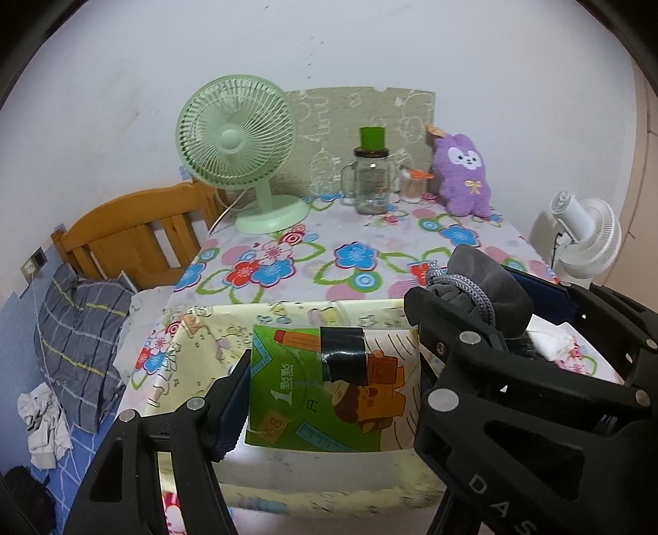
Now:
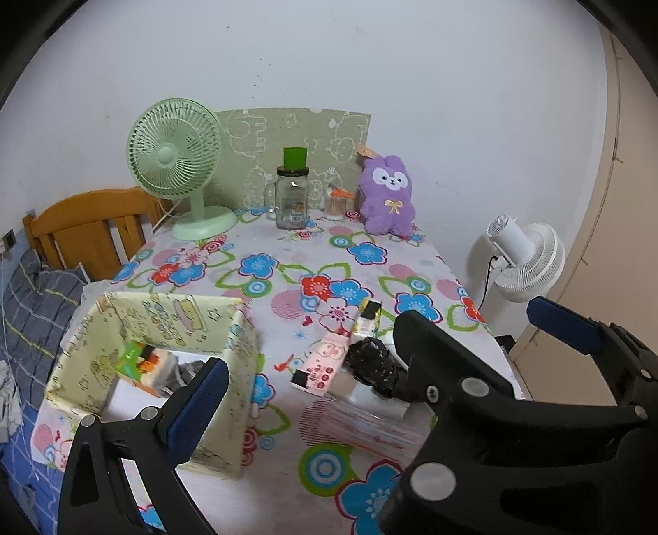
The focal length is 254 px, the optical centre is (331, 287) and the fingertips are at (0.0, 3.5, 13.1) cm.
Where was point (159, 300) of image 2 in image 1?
[285, 311]
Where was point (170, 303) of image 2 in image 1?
[303, 314]
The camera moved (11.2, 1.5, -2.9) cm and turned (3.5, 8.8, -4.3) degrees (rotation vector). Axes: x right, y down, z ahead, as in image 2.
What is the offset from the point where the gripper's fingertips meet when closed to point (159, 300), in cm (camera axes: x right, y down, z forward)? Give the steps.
Same point in image 1: (285, 311)
Lens distortion: too large to triangulate
Depth ≈ 22.3 cm
Right of the camera ≈ -18.2 cm
Down from the camera ≈ 1.3 cm
From the fingertips = (right, down, depth) − fingertips = (-18.2, 1.3, 22.3) − (0.0, 3.5, 13.1) = (-18.2, -2.2, 9.2) cm
Between the fingers? no
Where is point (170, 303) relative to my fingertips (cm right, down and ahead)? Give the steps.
Same point in image 1: (303, 314)
Lens distortion: too large to triangulate
Depth ≈ 22.5 cm
Right of the camera ≈ -16.8 cm
Down from the camera ≈ 1.7 cm
From the fingertips = (right, down, depth) − fingertips = (-16.8, 1.7, 22.5) − (0.0, 3.5, 13.1) = (-16.8, -1.8, 9.4) cm
Between the fingers? no
